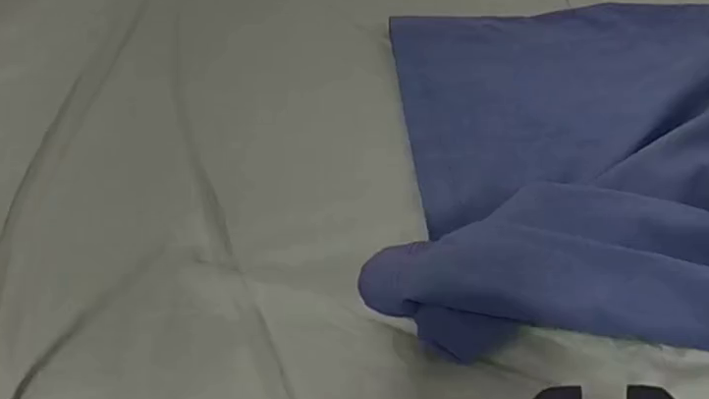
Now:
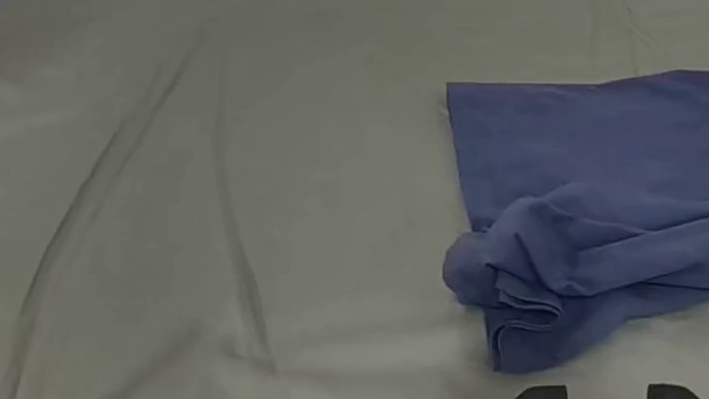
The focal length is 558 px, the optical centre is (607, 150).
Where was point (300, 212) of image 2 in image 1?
[258, 135]
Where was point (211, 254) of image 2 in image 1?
[176, 176]
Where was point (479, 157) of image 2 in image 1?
[421, 81]
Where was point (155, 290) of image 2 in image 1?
[125, 213]
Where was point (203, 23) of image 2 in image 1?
out of view
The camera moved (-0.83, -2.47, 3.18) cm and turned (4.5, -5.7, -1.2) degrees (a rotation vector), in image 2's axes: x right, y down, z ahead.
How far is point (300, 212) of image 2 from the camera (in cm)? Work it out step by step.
Match in image 1: (258, 135)
Lens distortion: too large to triangulate
Estimated depth ≈ 28.7 cm
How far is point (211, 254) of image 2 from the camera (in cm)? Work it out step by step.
Match in image 1: (176, 176)
Lens distortion: too large to triangulate
Estimated depth ≈ 25.0 cm
